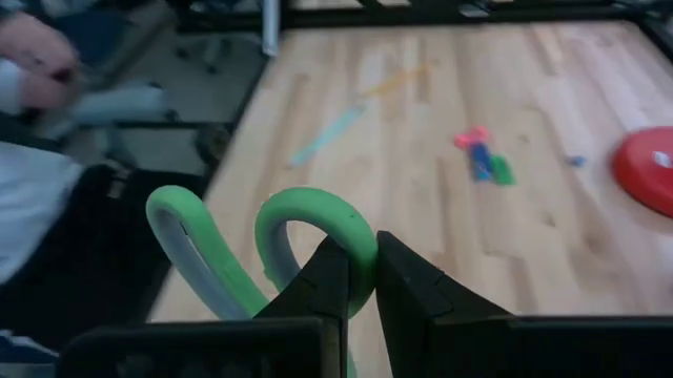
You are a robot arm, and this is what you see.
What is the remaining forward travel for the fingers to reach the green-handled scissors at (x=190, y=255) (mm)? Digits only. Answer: 13
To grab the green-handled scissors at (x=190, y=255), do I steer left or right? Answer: left
